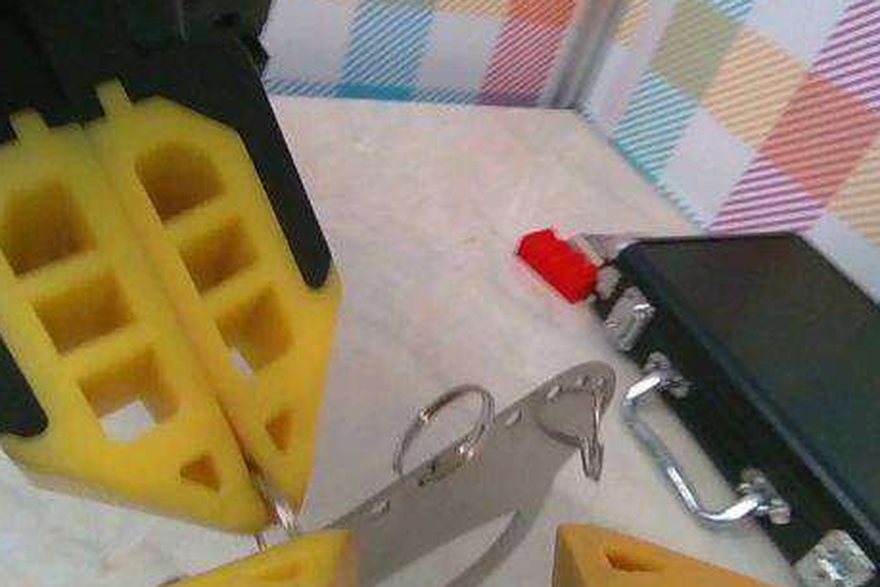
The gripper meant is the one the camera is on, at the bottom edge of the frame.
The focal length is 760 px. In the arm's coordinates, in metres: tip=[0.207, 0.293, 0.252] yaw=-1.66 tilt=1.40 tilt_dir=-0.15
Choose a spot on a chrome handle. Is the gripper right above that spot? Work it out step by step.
Chrome handle: pixel (756, 495)
Going straight down, the gripper lands: below the image
Offset right in the image ≈ 0.246 m
Offset up in the image ≈ 0.217 m
Image right, in the arm's axes = (cos(yaw), sin(yaw)) = (cos(-1.66), sin(-1.66)) = (-0.089, -0.996)
Image up, in the arm's axes = (-sin(yaw), cos(yaw)) = (0.996, -0.089)
Move = offset right · image right + offset up · image up = 0.246 · (-0.089, -0.996) + 0.217 · (0.996, -0.089) = (0.194, -0.264) m
Target = tip + move = (0.207, 0.293) + (0.194, -0.264) = (0.401, 0.029) m
Length of the move = √(0.194² + (-0.264)²) = 0.328 m
Lined up (within 0.02 m)? 0.328 ≥ 0.02, so no
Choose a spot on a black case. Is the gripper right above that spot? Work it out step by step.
Black case: pixel (817, 394)
Going straight down, the gripper lands: below the image
Offset right in the image ≈ 0.285 m
Offset up in the image ≈ 0.271 m
Image right, in the arm's axes = (cos(yaw), sin(yaw)) = (cos(-1.66), sin(-1.66)) = (-0.089, -0.996)
Image up, in the arm's axes = (-sin(yaw), cos(yaw)) = (0.996, -0.089)
Move = offset right · image right + offset up · image up = 0.285 · (-0.089, -0.996) + 0.271 · (0.996, -0.089) = (0.245, -0.308) m
Target = tip + move = (0.207, 0.293) + (0.245, -0.308) = (0.452, -0.015) m
Length of the move = √(0.245² + (-0.308)²) = 0.394 m
Lined up (within 0.02 m)? 0.394 ≥ 0.02, so no
